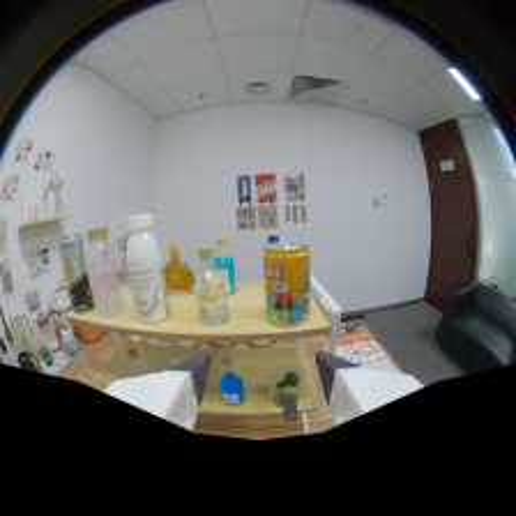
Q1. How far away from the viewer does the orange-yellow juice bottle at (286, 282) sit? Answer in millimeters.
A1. 217 millimeters

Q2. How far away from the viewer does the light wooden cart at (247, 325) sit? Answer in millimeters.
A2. 240 millimeters

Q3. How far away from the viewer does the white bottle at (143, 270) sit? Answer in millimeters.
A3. 228 millimeters

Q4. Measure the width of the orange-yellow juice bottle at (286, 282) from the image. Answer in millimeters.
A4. 50 millimeters

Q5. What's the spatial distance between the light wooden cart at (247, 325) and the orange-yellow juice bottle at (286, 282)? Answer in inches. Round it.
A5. 3 inches

